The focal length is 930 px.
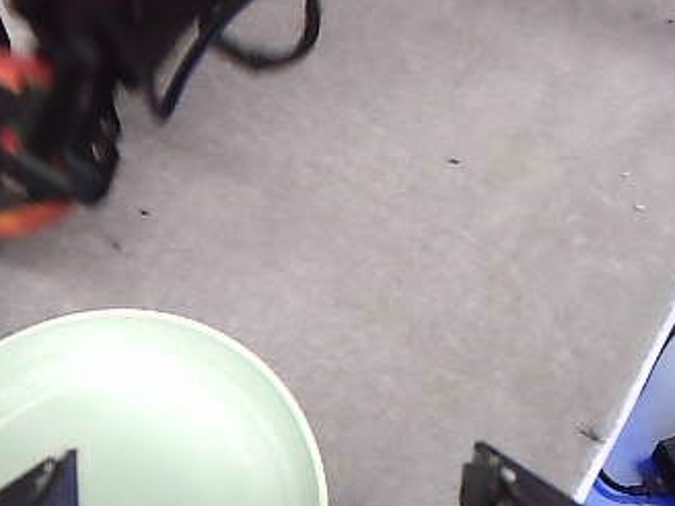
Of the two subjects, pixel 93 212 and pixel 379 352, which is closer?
pixel 379 352

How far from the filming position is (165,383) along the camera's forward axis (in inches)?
16.86

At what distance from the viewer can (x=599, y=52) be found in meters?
0.53

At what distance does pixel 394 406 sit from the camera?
422 millimetres

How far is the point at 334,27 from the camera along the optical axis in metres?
0.55

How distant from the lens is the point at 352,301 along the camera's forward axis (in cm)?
45.2

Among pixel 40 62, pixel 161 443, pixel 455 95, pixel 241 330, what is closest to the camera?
pixel 40 62

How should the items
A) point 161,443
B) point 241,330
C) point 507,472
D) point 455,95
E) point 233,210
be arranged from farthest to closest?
point 455,95, point 233,210, point 241,330, point 161,443, point 507,472

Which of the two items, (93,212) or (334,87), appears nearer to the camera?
(93,212)

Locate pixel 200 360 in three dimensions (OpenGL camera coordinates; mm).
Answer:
(-64, -50, -429)

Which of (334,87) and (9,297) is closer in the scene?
(9,297)

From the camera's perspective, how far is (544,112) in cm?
50.9

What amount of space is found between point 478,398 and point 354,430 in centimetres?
5.7

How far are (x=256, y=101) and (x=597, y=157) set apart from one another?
185 millimetres

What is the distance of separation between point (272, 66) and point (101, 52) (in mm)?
175

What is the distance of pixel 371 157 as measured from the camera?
0.50 m

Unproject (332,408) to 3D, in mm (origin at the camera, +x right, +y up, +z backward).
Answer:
(-2, -71, -423)

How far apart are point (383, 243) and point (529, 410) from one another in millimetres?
110

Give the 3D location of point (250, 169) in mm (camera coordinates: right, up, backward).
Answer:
(-47, 45, -500)

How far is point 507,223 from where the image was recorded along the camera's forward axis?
472 millimetres

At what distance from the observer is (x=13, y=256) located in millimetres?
478

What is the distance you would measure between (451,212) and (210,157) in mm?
133

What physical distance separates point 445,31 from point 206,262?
0.20 m
